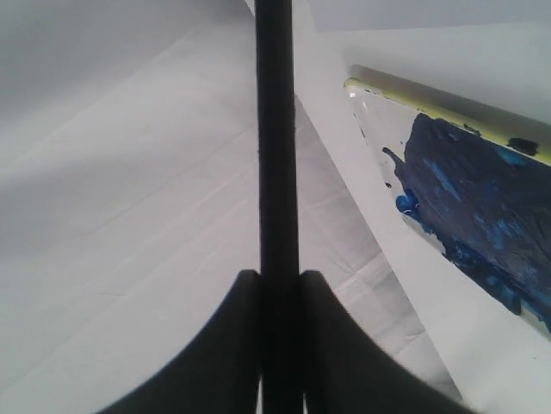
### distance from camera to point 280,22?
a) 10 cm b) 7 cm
a)

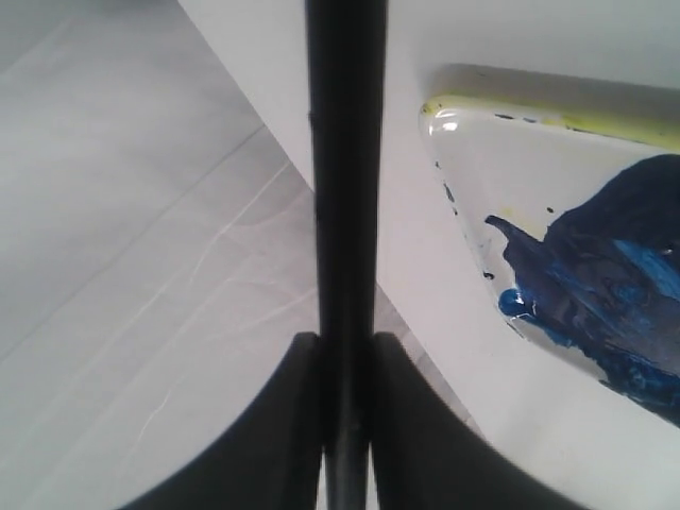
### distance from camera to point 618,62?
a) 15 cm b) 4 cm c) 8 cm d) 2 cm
a)

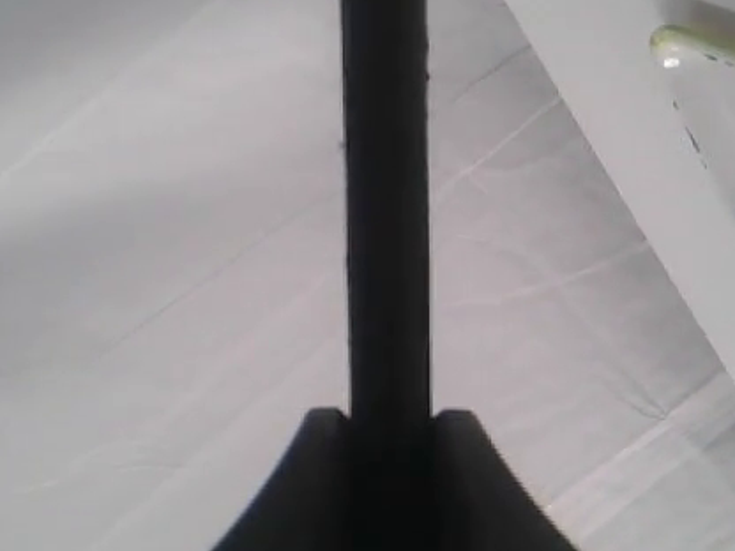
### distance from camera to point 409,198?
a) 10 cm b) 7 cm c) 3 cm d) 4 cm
a)

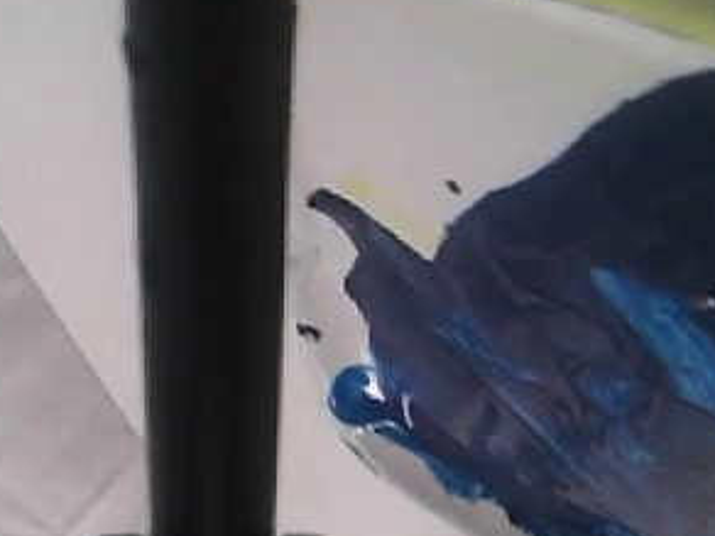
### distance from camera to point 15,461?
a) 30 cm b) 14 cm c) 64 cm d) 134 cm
c)

